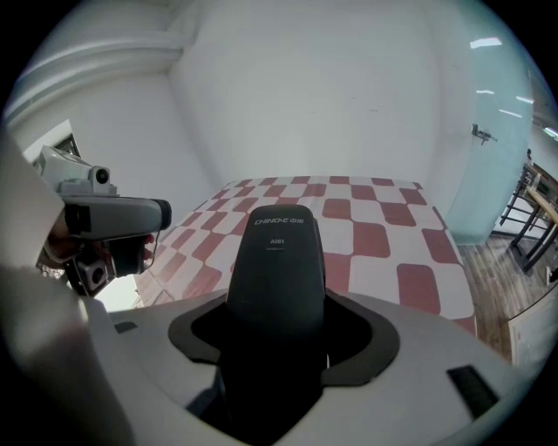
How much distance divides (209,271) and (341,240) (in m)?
0.260

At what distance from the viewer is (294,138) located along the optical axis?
0.863 m

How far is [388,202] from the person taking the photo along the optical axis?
270mm

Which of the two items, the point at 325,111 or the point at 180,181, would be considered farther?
the point at 180,181

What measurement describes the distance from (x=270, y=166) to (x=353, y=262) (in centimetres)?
107.8

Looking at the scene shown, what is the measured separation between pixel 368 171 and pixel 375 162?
0.263ft

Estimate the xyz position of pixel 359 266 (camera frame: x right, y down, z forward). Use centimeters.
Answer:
(12.1, 6.7, 17.9)

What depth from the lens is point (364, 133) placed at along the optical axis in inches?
26.46

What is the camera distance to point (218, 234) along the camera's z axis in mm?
324

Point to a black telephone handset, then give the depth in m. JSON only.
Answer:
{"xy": [276, 262], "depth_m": 0.097}

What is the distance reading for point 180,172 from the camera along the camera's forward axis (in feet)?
3.688

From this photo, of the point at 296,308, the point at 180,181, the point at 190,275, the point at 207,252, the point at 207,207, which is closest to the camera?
the point at 296,308

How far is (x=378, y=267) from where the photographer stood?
168 mm

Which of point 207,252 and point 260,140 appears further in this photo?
point 260,140

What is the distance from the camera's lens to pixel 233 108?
825 mm

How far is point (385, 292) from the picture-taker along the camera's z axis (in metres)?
0.139

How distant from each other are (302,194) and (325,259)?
22.7 centimetres

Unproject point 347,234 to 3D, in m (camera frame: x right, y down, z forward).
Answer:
(0.126, 0.022, 0.232)
